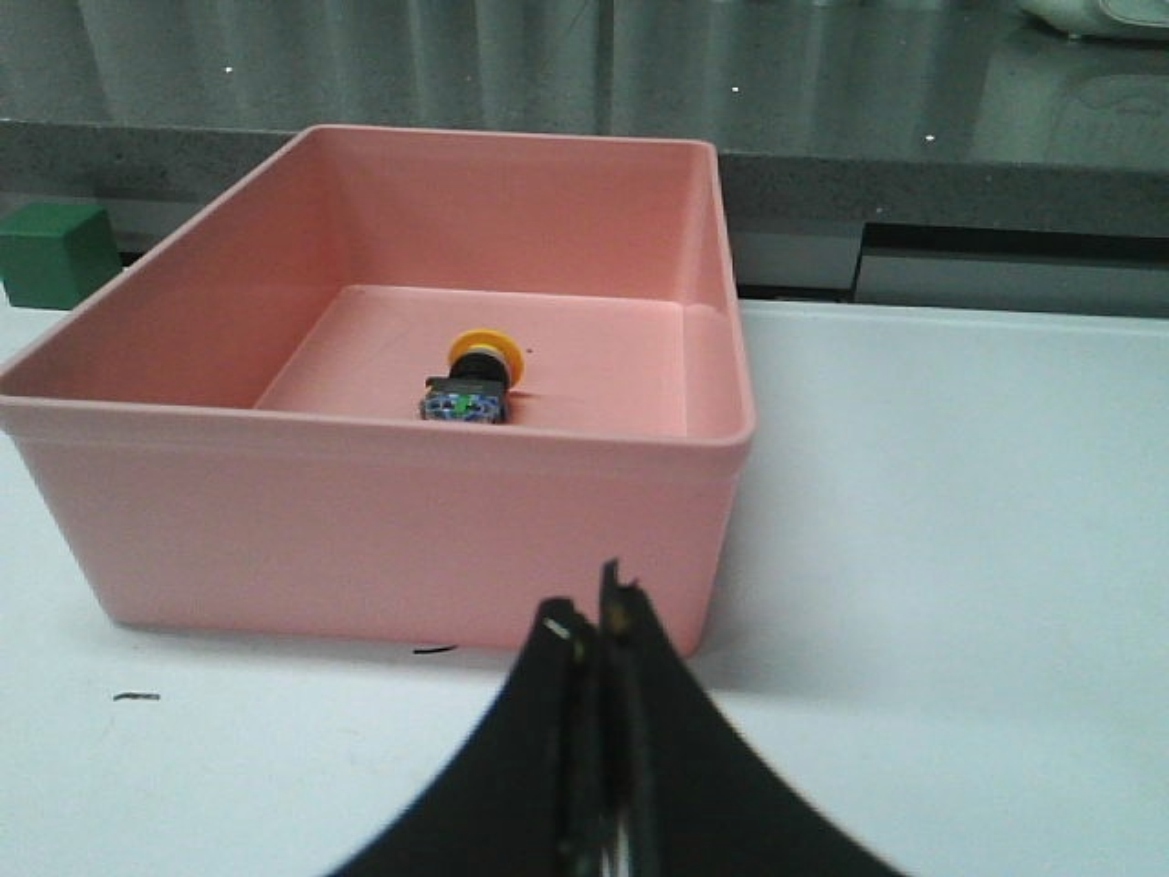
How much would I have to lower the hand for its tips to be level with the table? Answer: about 6.3 inches
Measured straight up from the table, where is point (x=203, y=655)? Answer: about 0.0 inches
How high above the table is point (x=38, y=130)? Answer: about 3.5 inches
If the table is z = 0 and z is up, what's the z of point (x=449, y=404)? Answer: about 1.3 inches
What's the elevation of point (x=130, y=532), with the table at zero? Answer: about 2.0 inches
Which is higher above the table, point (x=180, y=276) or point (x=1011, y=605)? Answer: point (x=180, y=276)
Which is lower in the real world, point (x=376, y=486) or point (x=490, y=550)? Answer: point (x=490, y=550)
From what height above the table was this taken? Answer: about 9.9 inches
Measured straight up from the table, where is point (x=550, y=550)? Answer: about 2.2 inches
